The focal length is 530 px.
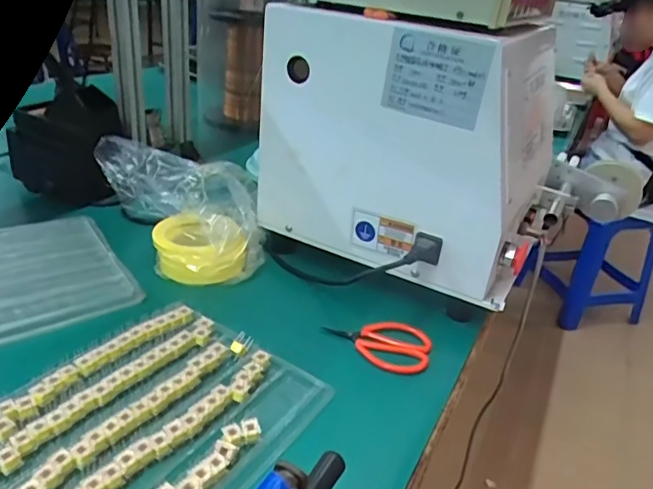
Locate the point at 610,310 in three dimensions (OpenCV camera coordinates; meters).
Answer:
(0.964, 0.225, 1.807)

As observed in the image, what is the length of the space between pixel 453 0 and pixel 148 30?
54.5 cm

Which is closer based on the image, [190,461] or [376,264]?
[190,461]

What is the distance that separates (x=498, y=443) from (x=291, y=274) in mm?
880

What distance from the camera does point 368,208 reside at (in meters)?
0.60

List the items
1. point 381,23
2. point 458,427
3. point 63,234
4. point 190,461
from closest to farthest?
point 190,461 → point 381,23 → point 63,234 → point 458,427

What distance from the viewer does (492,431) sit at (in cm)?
128.4

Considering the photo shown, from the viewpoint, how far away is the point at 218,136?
43.77 inches

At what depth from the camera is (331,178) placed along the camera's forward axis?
0.61 meters

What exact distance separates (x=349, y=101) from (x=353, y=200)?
4.28 inches

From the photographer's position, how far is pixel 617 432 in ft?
5.41

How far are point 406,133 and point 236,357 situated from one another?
28.2 centimetres

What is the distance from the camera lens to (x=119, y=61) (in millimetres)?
781

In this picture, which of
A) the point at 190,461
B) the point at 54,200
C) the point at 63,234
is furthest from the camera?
the point at 54,200

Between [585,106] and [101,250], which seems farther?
[585,106]

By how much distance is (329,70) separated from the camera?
558 millimetres

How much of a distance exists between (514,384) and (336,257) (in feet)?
3.98

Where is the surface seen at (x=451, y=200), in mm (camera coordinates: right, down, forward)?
(129, -45, 549)

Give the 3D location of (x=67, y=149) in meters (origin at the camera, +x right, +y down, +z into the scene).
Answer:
(-0.370, -0.136, 0.759)

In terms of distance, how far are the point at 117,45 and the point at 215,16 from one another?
34.0 centimetres

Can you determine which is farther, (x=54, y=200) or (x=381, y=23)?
(x=54, y=200)

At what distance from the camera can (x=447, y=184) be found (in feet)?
1.79

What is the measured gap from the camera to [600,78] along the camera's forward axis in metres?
1.65
